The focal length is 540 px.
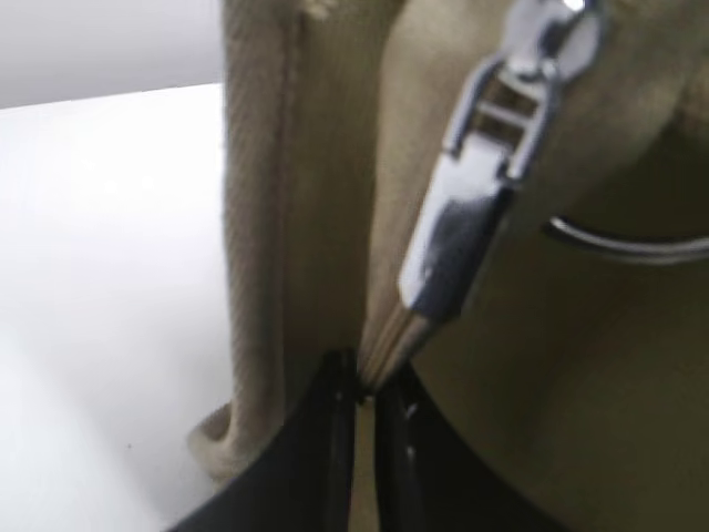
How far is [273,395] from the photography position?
11.4 centimetres

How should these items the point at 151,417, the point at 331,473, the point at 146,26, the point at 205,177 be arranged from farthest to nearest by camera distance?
1. the point at 146,26
2. the point at 205,177
3. the point at 151,417
4. the point at 331,473

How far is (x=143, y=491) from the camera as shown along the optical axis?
0.495 feet

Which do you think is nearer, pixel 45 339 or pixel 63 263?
pixel 45 339

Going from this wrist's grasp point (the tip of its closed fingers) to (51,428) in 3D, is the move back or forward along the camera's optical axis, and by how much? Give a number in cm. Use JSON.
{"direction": "forward", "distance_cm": 4.1}

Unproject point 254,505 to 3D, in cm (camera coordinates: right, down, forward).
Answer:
(-1.2, 3.1, 6.6)

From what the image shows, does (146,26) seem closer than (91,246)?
No

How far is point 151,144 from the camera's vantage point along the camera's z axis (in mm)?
313

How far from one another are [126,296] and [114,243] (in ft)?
0.117

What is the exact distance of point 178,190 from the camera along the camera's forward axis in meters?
0.278

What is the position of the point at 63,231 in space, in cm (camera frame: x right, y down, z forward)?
(-12.5, -0.7, 23.6)

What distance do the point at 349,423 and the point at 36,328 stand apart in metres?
0.150

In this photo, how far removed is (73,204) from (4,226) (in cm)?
3.0

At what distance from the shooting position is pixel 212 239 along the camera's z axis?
249 mm

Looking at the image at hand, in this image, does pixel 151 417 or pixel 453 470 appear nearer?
pixel 453 470

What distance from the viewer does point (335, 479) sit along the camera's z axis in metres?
0.072

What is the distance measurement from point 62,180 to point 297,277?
8.54 inches

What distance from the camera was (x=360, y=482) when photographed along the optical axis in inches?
4.83

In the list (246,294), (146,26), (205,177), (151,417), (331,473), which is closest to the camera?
(331,473)

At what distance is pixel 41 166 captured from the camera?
0.275 metres

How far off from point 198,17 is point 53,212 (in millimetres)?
276

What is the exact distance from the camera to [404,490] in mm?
70

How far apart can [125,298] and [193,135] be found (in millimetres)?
152

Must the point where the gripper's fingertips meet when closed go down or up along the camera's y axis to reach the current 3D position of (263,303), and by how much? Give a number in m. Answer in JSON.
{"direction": "up", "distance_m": 0.025}

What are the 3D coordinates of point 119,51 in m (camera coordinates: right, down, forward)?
(-0.179, -0.149, 0.418)

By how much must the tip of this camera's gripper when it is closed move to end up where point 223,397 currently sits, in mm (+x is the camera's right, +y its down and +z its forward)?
(-46, 14, 61)

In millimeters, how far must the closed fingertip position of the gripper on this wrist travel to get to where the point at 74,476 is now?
90
